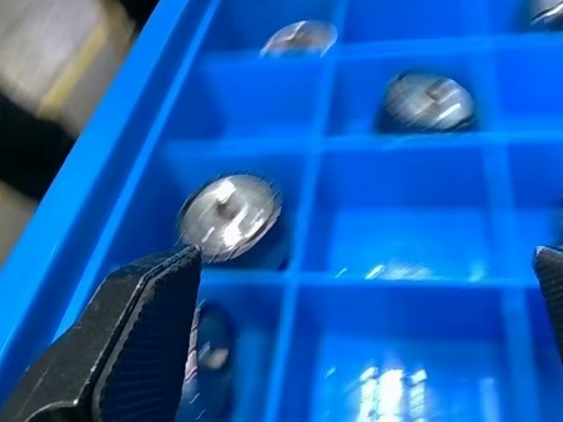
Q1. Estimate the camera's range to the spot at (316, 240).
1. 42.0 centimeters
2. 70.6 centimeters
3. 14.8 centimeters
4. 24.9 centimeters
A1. 3.

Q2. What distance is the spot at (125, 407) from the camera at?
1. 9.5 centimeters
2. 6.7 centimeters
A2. 2.

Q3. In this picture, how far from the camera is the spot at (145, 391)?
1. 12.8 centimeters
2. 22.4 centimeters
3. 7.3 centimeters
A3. 3.

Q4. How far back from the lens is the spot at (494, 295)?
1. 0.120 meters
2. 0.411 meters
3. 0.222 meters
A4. 1.

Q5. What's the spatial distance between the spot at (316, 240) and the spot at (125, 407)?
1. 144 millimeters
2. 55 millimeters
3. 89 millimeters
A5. 3.

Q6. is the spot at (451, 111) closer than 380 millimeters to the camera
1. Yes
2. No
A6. 1.

